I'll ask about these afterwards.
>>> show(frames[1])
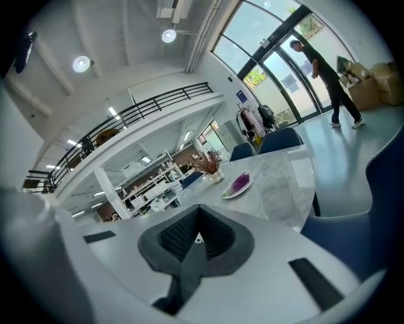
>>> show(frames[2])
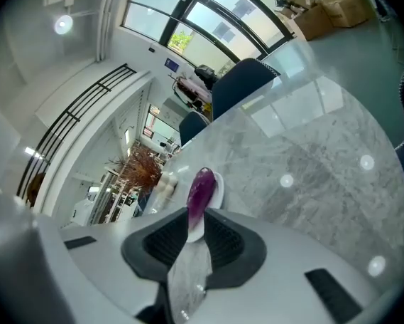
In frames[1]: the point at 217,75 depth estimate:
3.28 metres.
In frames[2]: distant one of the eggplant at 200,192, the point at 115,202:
The point at 115,202.
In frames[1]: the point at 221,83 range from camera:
3.37 metres.
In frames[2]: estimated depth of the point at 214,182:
0.25 metres.
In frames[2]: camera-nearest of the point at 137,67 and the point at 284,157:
The point at 284,157.
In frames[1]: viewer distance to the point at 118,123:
2.46 metres.
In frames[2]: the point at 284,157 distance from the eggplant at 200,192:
0.17 metres.
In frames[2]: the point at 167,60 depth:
2.43 metres.
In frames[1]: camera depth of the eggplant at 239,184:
0.45 metres.
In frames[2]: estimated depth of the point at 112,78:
2.29 metres.
